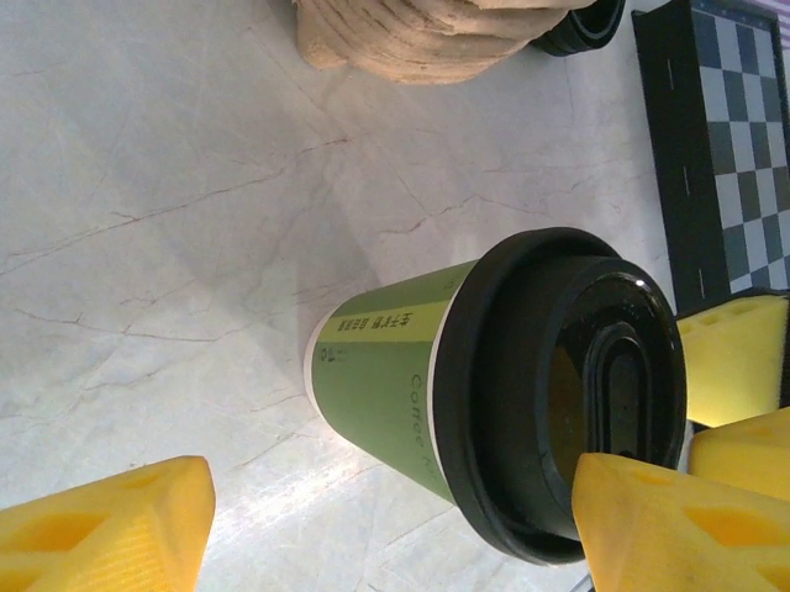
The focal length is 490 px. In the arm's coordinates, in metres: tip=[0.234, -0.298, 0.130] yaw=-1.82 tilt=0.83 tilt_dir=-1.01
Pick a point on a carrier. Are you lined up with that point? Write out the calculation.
Carrier: at (432, 37)
Where the gripper would land if lowered straight down: (212, 418)
Error right in the picture ≈ 0.041 m
Error up in the picture ≈ 0.125 m
Picture right, in the arm's axes = (cos(yaw), sin(yaw)) = (cos(-1.82), sin(-1.82)) = (-0.247, -0.969)
Picture up, in the arm's axes = (-sin(yaw), cos(yaw)) = (0.969, -0.247)
Move = error right × picture right + error up × picture up = 0.041 × (-0.247, -0.969) + 0.125 × (0.969, -0.247) = (0.111, -0.071) m
New position = tip + move = (0.234, -0.298) + (0.111, -0.071) = (0.345, -0.369) m
Distance to move = √(0.111² + (-0.071)²) = 0.132 m
Lined up (within 0.02 m)? 0.132 ≥ 0.02, so no
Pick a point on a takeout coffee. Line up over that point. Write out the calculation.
Takeout coffee: at (494, 395)
Where the gripper would land if lowered straight down: (212, 418)
Error right in the picture ≈ 0.024 m
Error up in the picture ≈ 0.015 m
Picture right, in the arm's axes = (cos(yaw), sin(yaw)) = (cos(-1.82), sin(-1.82)) = (-0.247, -0.969)
Picture up, in the arm's axes = (-sin(yaw), cos(yaw)) = (0.969, -0.247)
Move = error right × picture right + error up × picture up = 0.024 × (-0.247, -0.969) + 0.015 × (0.969, -0.247) = (0.009, -0.027) m
New position = tip + move = (0.234, -0.298) + (0.009, -0.027) = (0.243, -0.325) m
Distance to move = √(0.009² + (-0.027)²) = 0.028 m
Lined up before the move (within 0.02 m)? 0.028 ≥ 0.02, so no
